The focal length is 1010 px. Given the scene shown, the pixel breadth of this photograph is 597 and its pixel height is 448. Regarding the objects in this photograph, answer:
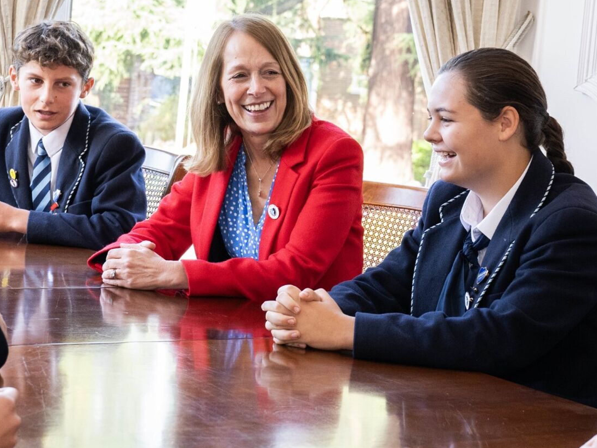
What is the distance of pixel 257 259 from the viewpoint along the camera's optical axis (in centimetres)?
239

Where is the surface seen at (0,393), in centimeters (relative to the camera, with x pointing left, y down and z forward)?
(35, 20, 116)

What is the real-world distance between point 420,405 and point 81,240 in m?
1.34

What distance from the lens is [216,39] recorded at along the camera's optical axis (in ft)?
8.15

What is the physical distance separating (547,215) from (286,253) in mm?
646

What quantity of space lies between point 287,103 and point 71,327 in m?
0.94

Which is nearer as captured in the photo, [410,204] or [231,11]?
[410,204]

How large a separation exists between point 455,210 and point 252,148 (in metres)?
0.64

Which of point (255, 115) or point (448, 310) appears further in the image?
point (255, 115)

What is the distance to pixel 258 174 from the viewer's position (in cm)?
250

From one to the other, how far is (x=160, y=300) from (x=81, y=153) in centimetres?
91

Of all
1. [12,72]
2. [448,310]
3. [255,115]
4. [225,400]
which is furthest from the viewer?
[12,72]

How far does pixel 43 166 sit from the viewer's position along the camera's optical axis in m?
2.85

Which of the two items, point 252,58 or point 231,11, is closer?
point 252,58

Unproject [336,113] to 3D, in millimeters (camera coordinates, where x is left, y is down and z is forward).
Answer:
(-173, -498, 4564)

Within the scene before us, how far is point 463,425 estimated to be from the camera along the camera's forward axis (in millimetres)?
1358

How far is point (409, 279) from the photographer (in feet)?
6.97

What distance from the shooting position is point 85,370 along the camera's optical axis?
145cm

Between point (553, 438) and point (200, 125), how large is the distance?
1.40 metres

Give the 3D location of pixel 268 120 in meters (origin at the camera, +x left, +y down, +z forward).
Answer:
(0.07, -0.25, 2.40)

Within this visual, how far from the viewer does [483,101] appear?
1.95 meters

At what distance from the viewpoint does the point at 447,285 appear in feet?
6.42

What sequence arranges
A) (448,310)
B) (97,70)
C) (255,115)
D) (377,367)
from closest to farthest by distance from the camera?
1. (377,367)
2. (448,310)
3. (255,115)
4. (97,70)
